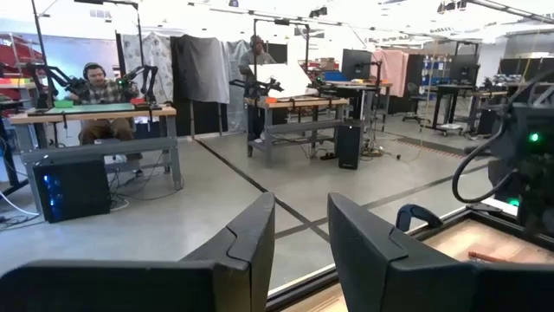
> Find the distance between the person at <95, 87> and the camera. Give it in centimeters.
about 267.0 cm
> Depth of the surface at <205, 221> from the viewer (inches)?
about 96.5 in
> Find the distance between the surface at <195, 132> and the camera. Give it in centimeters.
about 513.7 cm
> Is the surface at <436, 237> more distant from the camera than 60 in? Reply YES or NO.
NO
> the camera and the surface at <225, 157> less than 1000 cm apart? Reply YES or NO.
YES
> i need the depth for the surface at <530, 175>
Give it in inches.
about 15.6 in
